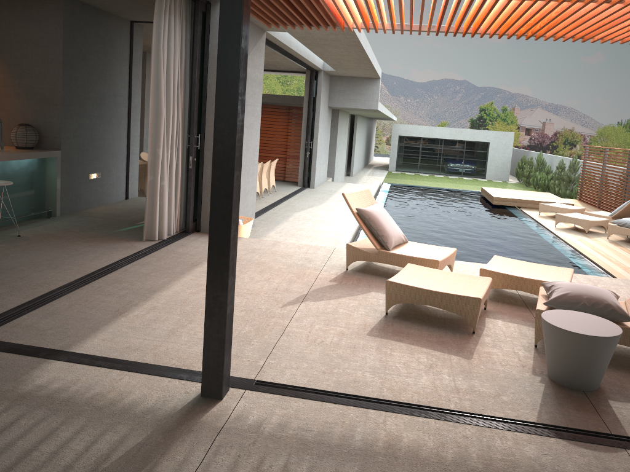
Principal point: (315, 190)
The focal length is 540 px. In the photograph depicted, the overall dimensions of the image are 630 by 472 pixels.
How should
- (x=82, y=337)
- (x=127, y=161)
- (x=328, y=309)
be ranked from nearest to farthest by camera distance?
(x=82, y=337), (x=328, y=309), (x=127, y=161)

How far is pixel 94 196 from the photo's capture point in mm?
8267

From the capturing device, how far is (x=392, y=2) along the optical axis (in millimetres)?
5749

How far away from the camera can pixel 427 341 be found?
4.03 m

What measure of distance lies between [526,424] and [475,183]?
26.0 meters

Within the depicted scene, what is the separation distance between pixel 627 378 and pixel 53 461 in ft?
11.4

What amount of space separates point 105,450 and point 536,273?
415 centimetres

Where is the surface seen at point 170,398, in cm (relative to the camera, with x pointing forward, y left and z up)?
(293, 78, -112)

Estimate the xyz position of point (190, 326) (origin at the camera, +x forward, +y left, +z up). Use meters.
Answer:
(4.00, 0.92, -1.00)

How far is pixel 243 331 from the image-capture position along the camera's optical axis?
13.0 feet

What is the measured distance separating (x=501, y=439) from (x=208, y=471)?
4.83ft

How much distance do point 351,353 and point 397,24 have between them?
472 centimetres

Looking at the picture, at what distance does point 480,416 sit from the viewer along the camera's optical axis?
297 centimetres

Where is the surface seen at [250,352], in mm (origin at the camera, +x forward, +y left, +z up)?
(3624, 433, -1081)

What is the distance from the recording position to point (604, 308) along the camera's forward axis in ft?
12.8

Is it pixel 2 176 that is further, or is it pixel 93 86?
pixel 93 86

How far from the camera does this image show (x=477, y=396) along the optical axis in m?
3.25

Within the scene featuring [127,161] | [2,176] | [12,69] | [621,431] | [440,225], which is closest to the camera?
[621,431]

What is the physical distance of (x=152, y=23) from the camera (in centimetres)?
898

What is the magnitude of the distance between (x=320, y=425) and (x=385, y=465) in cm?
42

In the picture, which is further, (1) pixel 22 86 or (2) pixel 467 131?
(2) pixel 467 131

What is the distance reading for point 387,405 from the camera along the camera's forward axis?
3.01 metres

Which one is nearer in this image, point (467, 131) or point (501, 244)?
point (501, 244)
